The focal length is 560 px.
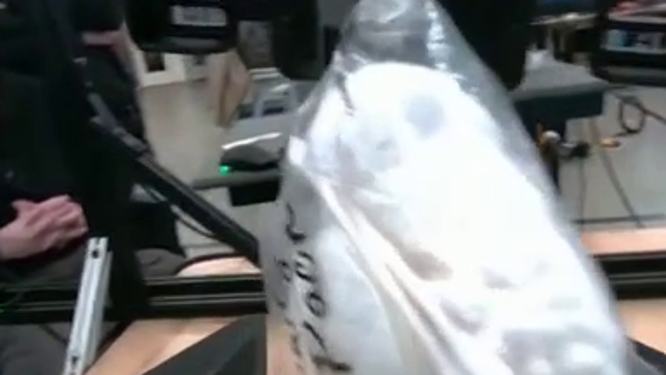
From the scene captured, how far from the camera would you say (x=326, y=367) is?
0.08 meters

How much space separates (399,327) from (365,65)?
0.04 m

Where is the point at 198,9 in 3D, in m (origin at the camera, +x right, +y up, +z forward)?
(-0.046, 0.060, 0.201)

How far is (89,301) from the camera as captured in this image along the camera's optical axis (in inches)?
24.14

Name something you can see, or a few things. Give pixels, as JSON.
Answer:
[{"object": "white-and-clear packet", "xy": [437, 273]}]

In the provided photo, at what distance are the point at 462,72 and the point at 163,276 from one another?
70.2 centimetres

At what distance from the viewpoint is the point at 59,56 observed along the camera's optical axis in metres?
0.58

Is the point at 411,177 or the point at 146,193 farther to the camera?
the point at 146,193

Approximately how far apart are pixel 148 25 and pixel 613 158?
3915 mm

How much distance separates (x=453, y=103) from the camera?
0.279 feet

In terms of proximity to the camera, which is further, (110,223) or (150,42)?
(110,223)

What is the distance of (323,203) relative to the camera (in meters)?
0.08

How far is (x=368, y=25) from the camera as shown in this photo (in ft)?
0.33

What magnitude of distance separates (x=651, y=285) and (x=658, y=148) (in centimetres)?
365.9

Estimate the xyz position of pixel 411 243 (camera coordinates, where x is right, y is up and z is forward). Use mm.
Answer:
(11, -8, 75)

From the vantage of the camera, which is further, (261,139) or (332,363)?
(261,139)

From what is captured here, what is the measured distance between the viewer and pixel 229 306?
0.65m

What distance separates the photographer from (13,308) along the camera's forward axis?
2.360 feet
